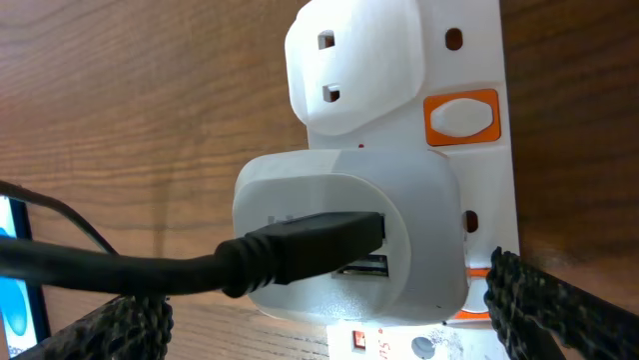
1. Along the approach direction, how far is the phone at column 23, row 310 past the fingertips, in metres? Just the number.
0.139
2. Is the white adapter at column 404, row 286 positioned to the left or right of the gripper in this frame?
right
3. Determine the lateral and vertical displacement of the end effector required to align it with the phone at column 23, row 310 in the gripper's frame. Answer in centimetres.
26.3 to the left and 15.6 down
